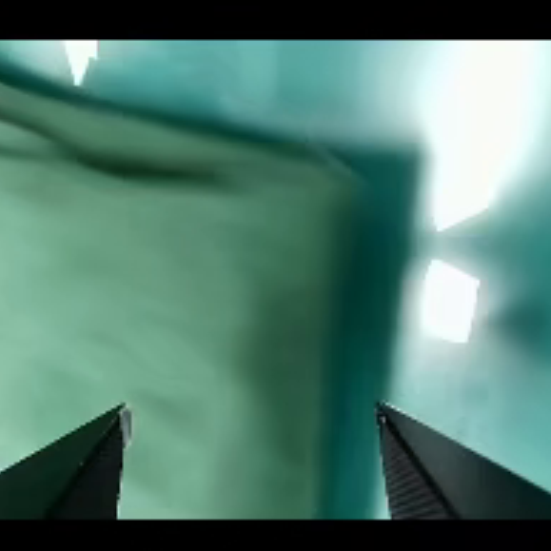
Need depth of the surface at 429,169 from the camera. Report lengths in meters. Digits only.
0.195
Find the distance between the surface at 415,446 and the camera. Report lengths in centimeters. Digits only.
16.4
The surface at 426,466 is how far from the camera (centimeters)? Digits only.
15.6
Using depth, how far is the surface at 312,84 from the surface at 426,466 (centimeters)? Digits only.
11.8
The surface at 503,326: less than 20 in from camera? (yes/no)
Yes.
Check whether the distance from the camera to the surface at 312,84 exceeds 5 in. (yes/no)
Yes.
